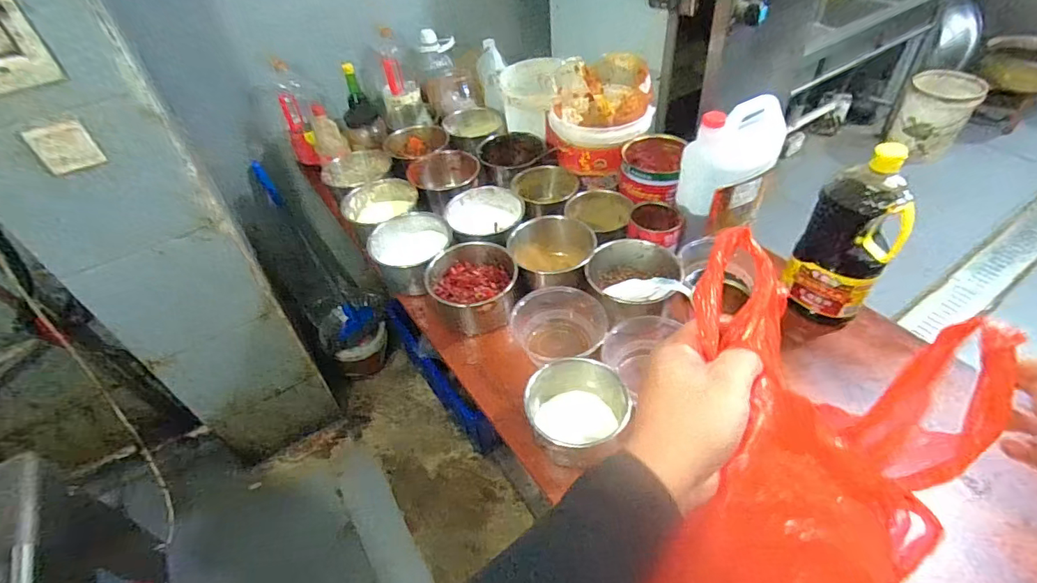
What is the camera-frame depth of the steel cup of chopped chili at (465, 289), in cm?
97.9
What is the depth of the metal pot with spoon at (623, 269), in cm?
92.8
